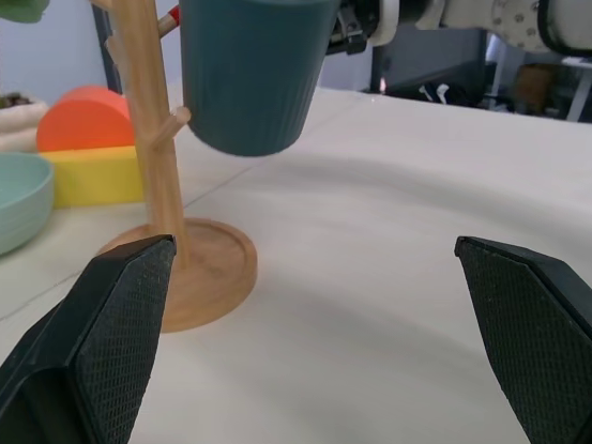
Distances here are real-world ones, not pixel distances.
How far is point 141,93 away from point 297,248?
0.565ft

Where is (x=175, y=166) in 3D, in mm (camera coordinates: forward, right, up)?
(273, -79, 36)

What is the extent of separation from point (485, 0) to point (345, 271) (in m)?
0.222

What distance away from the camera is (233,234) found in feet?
1.132

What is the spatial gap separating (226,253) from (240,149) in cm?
10.3

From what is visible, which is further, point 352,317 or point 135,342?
point 352,317

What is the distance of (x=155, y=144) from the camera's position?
25.1 cm

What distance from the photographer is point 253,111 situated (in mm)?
231

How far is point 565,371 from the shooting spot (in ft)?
0.221

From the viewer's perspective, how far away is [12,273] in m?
0.327

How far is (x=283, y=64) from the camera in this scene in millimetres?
212

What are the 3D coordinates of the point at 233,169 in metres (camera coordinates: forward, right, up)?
(0.484, -0.072, 0.060)

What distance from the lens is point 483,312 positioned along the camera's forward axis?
92mm

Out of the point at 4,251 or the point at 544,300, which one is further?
the point at 4,251

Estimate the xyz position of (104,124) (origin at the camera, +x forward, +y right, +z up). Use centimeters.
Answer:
(42.3, -19.7, 10.0)

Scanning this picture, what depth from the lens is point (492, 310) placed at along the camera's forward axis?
8.8cm

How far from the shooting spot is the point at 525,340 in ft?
0.254

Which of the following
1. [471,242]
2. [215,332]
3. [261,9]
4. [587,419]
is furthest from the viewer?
[215,332]

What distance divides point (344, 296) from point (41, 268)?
24.4cm

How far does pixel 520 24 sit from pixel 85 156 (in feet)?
1.282

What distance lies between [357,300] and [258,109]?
0.486ft

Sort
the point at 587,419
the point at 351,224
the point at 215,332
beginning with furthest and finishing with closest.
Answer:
the point at 351,224 > the point at 215,332 > the point at 587,419

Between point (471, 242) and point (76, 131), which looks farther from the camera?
point (76, 131)
